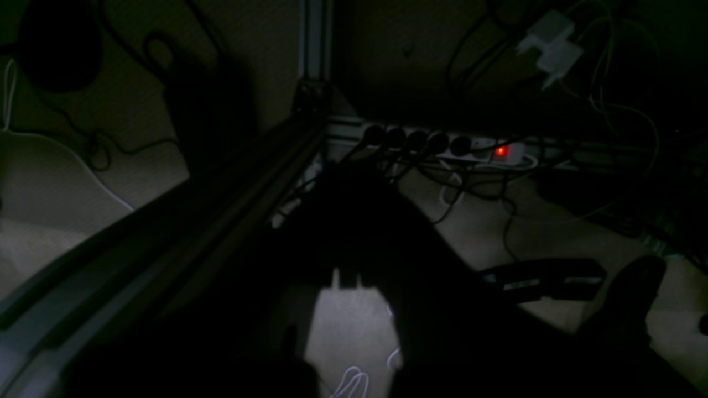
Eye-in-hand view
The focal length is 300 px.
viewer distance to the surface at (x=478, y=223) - 65.7 cm
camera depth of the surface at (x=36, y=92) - 59.8 cm
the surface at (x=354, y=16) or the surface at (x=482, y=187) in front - The surface at (x=354, y=16)
